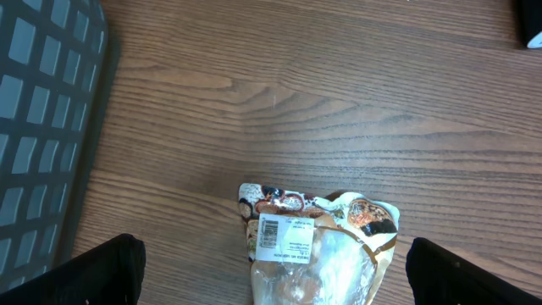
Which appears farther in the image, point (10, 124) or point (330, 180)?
point (330, 180)

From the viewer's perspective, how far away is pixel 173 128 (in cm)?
28.7

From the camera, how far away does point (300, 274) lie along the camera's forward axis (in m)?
0.245

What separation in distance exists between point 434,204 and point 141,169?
0.300 metres

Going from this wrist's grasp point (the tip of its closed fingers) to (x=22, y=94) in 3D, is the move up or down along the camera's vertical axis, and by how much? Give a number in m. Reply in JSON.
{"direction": "up", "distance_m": 0.072}

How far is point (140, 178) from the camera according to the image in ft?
0.934

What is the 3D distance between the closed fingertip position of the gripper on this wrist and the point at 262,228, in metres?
0.153

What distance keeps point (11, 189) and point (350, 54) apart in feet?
0.996

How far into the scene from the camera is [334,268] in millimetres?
251

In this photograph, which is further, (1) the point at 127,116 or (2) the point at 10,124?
(1) the point at 127,116

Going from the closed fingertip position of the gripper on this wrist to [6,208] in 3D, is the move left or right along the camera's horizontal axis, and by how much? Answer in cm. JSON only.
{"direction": "left", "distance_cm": 17.9}

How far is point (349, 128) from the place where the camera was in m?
0.279

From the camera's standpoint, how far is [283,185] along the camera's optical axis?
278mm

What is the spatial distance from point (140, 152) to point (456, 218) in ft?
1.069

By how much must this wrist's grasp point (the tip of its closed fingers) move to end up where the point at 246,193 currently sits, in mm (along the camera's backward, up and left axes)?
(-165, -4, 25)

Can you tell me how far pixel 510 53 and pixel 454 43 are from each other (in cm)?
5.6

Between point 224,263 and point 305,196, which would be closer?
point 305,196

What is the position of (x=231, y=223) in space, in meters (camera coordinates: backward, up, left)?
(-0.278, -0.070, 0.042)

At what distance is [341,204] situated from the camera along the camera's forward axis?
0.820 feet

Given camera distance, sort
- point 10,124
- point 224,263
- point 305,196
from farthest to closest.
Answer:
point 224,263 > point 305,196 > point 10,124

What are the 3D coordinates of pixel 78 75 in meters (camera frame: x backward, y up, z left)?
(-0.224, 0.064, 0.161)

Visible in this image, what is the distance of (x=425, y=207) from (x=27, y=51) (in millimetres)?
343

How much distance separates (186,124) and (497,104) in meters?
0.317

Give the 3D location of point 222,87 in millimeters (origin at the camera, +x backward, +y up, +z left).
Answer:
(-288, 69, 53)

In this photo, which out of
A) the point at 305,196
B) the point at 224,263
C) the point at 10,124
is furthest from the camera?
the point at 224,263

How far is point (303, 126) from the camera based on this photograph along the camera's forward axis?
281mm

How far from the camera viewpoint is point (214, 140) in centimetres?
28.4
